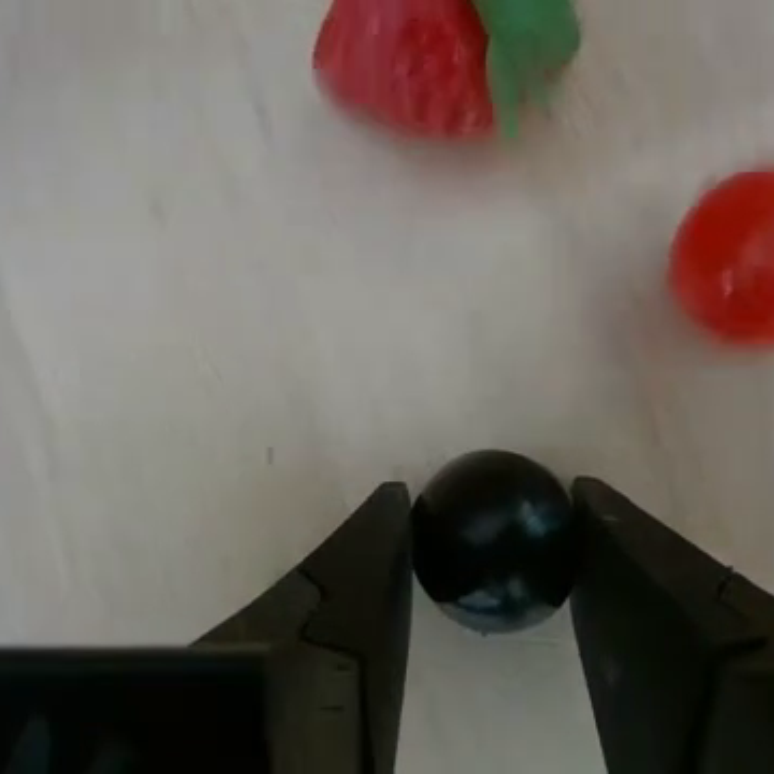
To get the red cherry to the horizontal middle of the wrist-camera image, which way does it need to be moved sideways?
left
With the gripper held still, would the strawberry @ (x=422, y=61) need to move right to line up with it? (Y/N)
Y.
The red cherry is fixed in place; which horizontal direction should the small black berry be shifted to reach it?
right
